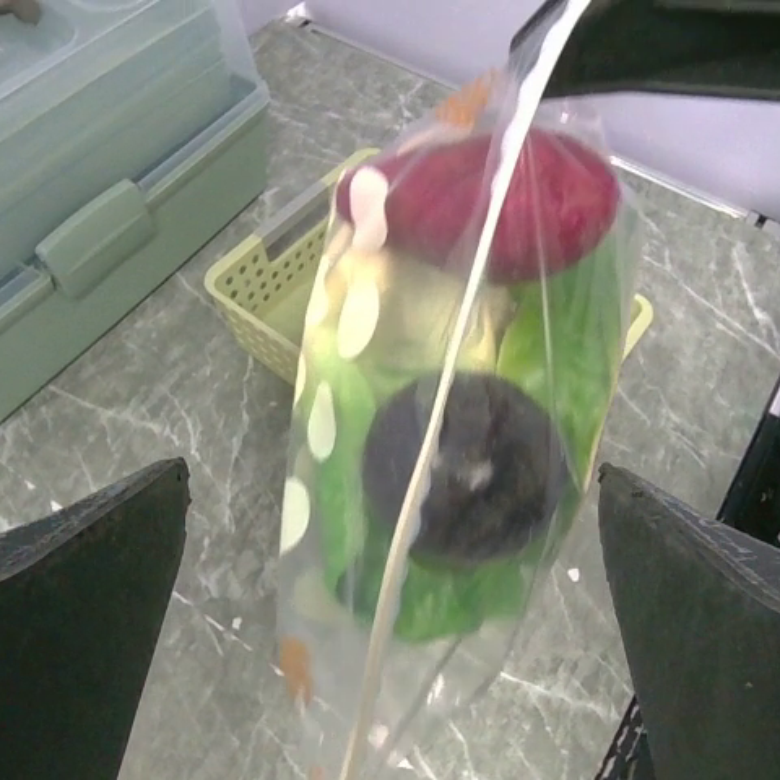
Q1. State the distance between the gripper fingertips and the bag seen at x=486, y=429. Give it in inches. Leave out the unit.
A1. 2.0

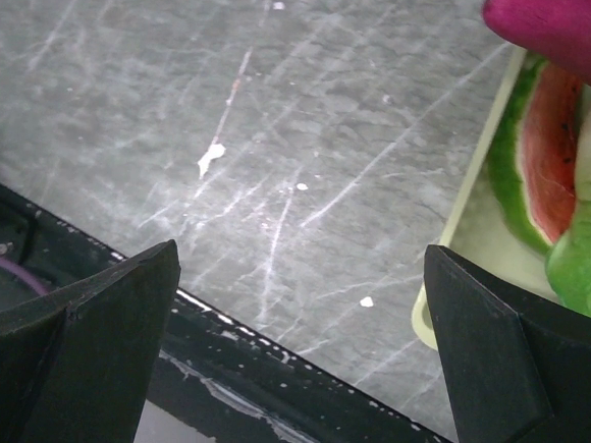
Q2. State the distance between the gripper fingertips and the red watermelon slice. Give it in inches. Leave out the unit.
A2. 7.6

